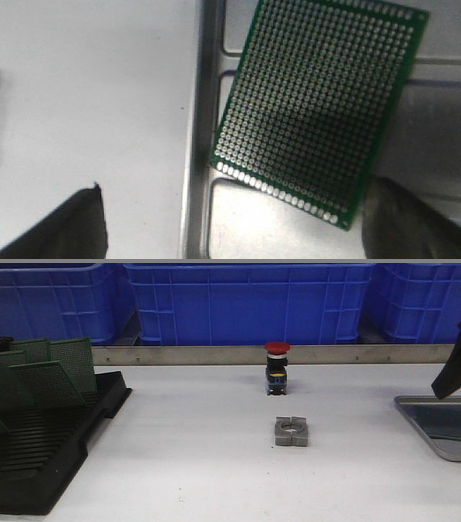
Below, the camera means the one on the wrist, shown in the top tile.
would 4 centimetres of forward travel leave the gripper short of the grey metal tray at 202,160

Yes.

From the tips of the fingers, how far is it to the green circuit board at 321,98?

0.063 metres.

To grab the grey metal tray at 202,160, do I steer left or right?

Left.

